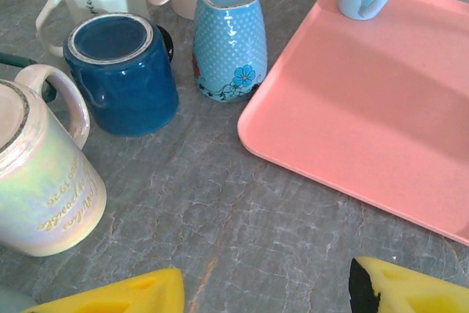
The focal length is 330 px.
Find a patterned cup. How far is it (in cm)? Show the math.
Pixel: (231, 37)
Edge pixels: (193, 39), (266, 39)
Span in the image = 266 - 193 = 73 px
True span ≈ 7.1 cm
Depth = focal length * true span / span in the image = 330 * 7.1 / 73 = 32.1 cm
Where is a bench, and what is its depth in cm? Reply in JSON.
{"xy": [249, 228], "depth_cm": 28.2}
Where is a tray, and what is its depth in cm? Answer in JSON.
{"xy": [398, 120], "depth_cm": 35.7}
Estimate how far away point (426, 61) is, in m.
0.414
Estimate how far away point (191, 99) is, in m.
0.358
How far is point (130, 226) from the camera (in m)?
0.277
